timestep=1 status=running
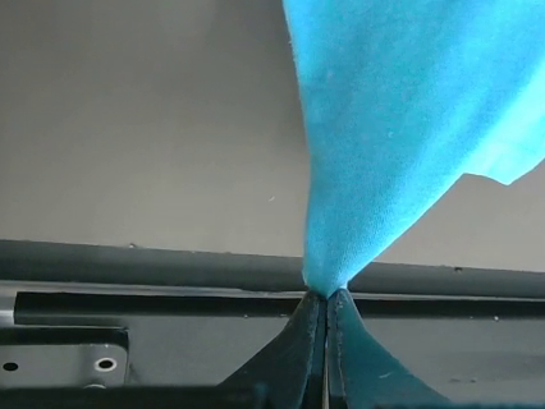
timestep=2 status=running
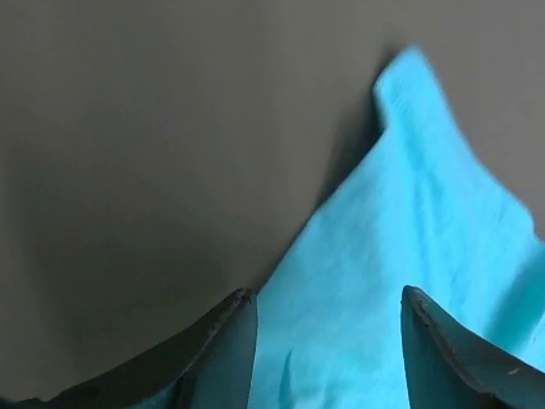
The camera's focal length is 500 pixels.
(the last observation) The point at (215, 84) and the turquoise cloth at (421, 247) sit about 11 centimeters from each other.
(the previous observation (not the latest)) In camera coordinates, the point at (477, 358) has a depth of 33 centimeters.
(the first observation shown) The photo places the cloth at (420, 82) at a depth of 16 centimeters.
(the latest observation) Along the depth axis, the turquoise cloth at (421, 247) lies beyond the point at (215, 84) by 5 centimeters.
